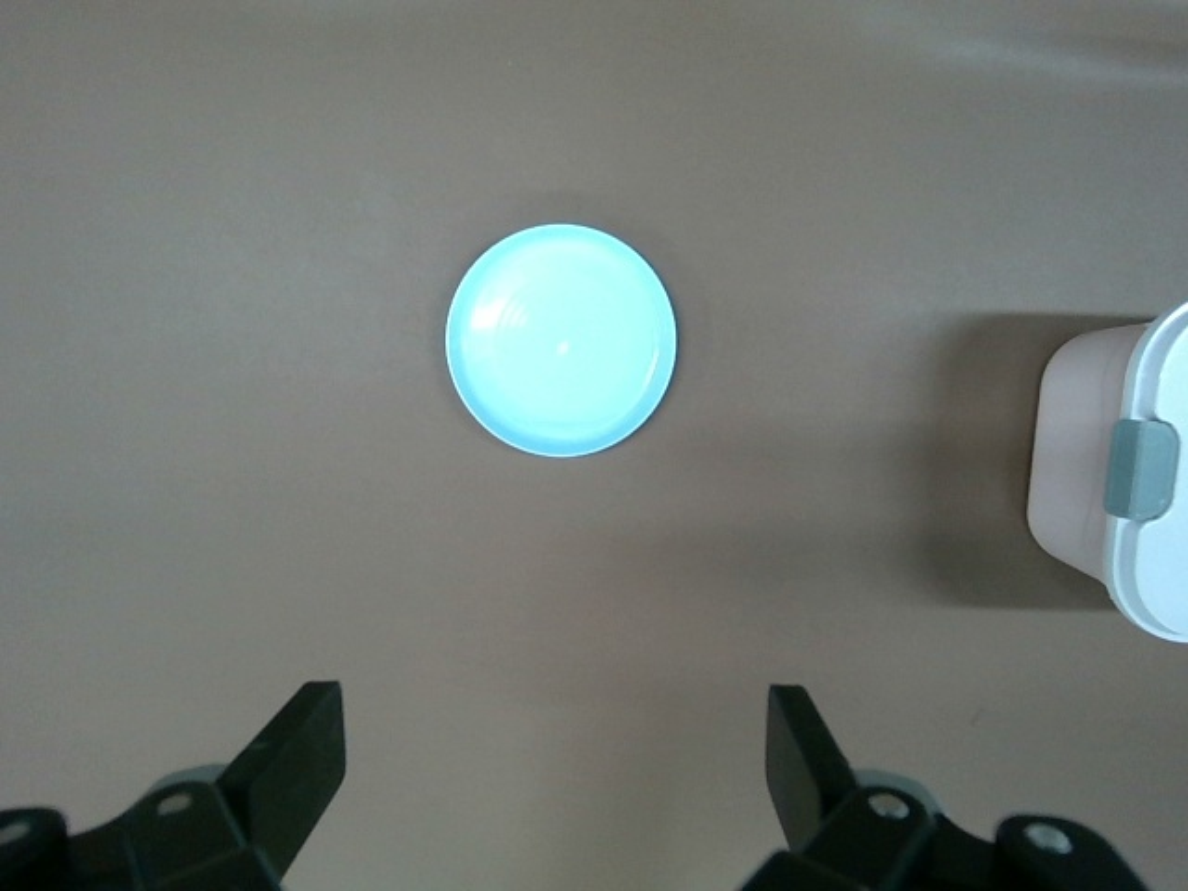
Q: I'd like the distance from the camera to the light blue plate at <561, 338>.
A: Roughly 588 millimeters from the viewpoint.
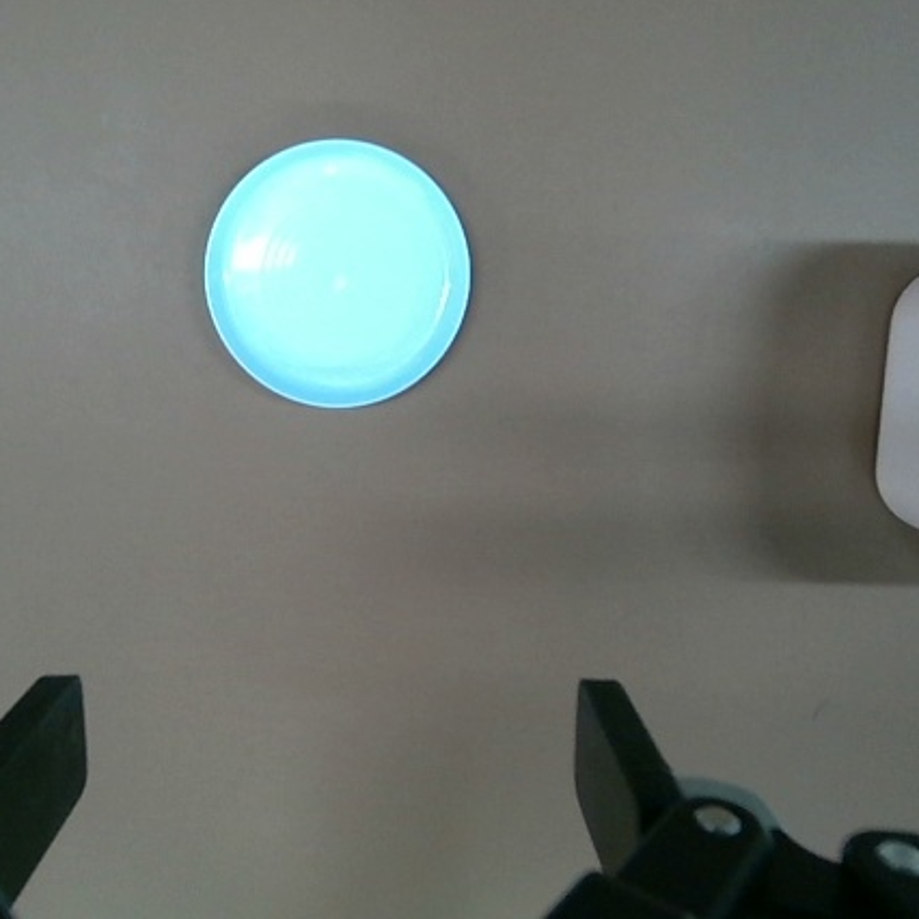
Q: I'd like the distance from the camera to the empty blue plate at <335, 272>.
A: Roughly 594 millimeters from the viewpoint.
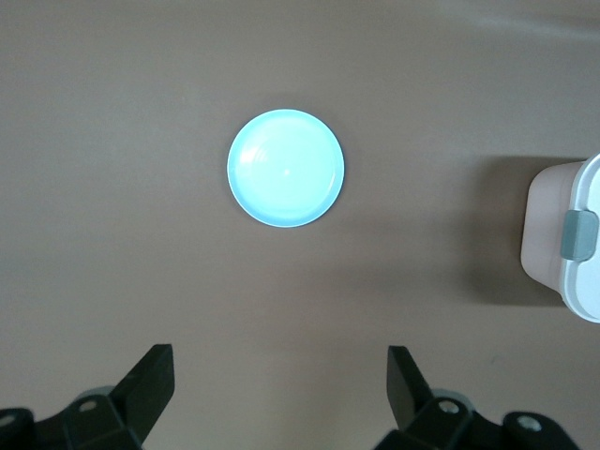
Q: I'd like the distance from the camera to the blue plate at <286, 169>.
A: Roughly 587 millimeters from the viewpoint.
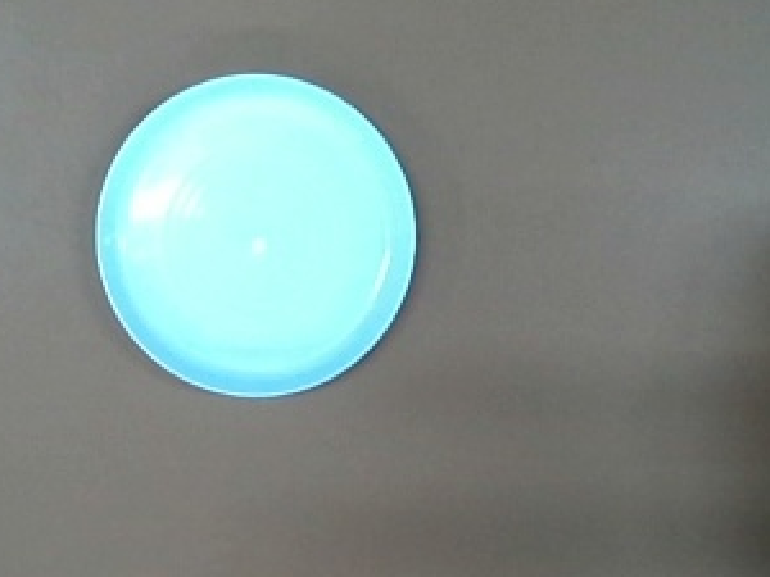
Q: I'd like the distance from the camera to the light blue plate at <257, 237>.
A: Roughly 586 millimeters from the viewpoint.
